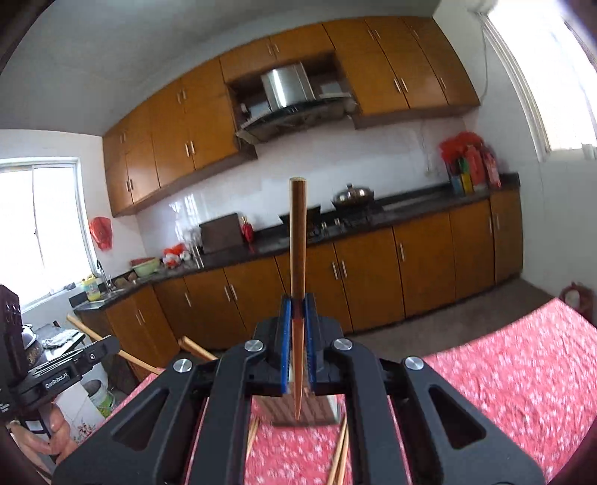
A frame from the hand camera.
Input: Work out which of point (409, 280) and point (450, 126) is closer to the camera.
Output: point (409, 280)
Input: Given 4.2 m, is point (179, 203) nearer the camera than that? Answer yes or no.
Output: yes
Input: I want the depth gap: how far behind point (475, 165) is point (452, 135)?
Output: 0.32 m
